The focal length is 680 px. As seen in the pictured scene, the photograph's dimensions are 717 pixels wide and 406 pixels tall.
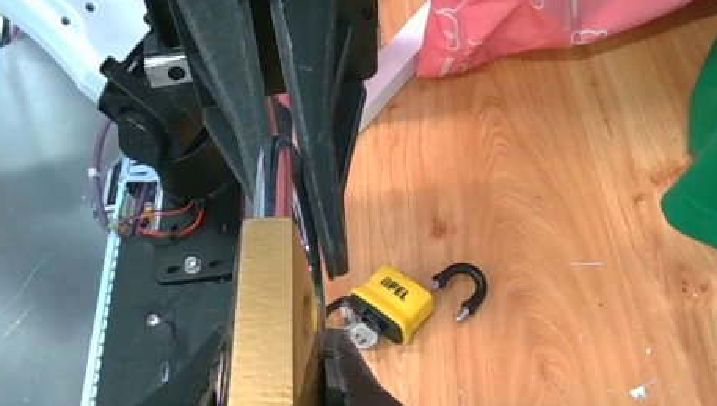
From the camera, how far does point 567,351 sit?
0.435m

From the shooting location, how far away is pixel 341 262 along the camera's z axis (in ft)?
0.575

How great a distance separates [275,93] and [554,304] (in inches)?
12.91

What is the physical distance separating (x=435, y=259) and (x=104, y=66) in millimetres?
259

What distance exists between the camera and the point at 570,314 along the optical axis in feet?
1.477

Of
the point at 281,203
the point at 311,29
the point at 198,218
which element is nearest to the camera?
the point at 281,203

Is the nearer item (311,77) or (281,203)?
(281,203)

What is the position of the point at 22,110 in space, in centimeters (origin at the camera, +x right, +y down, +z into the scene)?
(-33.7, -9.3, 66.2)

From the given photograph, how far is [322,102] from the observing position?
173mm

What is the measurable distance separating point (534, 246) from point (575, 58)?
183mm

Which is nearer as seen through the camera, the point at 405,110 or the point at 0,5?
the point at 0,5

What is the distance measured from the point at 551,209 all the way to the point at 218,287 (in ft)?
0.823

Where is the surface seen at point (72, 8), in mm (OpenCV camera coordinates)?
(-182, -123, 426)

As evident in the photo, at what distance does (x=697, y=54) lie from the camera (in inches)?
21.89

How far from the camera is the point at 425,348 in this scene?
45.2 cm

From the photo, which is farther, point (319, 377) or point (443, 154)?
point (443, 154)

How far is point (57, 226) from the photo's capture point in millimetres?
567

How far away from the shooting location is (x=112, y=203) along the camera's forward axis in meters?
0.570

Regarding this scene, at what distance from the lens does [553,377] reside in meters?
0.428

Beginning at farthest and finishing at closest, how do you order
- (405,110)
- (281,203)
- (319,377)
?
(405,110)
(281,203)
(319,377)

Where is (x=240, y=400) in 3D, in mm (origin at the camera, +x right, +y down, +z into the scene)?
(-15, 26, 86)

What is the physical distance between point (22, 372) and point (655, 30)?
0.571m

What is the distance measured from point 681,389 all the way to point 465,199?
193 millimetres
